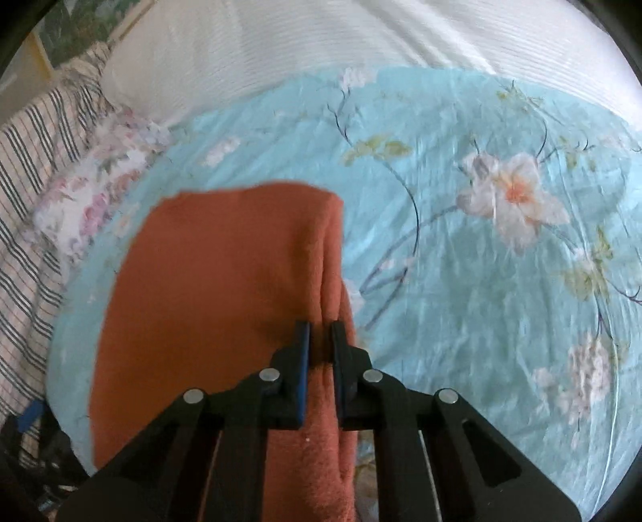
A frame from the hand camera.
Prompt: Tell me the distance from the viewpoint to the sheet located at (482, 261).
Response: 13.8 centimeters

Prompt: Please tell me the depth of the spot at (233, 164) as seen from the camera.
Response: 27.9 centimeters

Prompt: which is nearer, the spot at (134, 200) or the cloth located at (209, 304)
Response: The cloth located at (209, 304)

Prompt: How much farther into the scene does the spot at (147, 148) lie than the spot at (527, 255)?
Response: 29.5 centimeters

